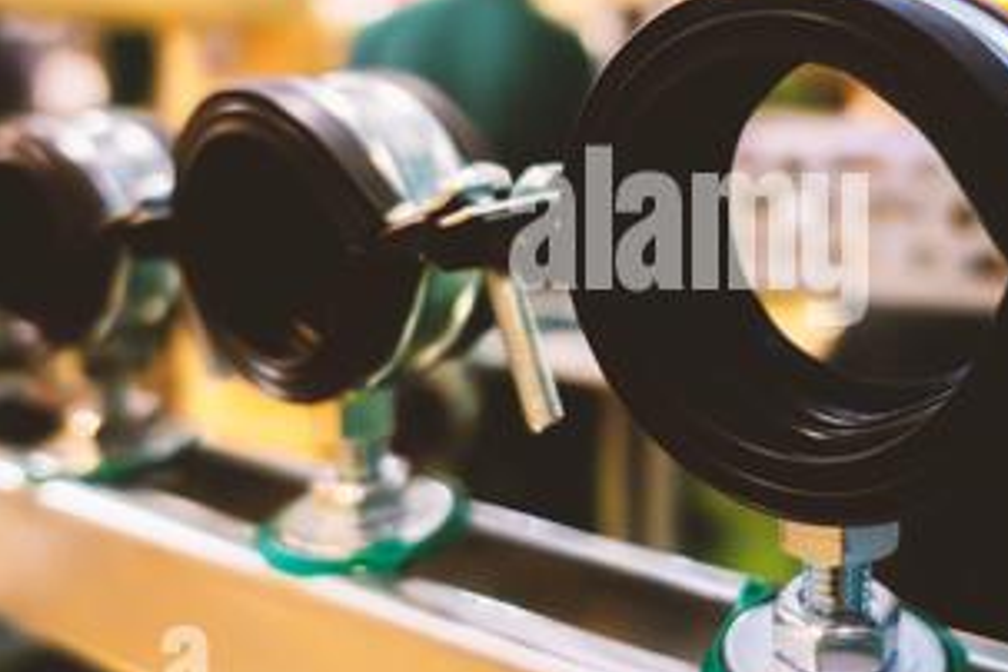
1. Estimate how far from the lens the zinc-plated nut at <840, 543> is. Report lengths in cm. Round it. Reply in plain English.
In camera coordinates, the zinc-plated nut at <840, 543> has a depth of 17 centimetres.
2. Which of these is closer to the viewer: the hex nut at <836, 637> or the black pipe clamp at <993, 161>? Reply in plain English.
Measured from the camera, the closer of the hex nut at <836, 637> and the black pipe clamp at <993, 161> is the black pipe clamp.
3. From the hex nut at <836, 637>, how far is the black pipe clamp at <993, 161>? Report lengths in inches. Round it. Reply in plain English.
The distance of the hex nut at <836, 637> from the black pipe clamp at <993, 161> is about 3 inches.
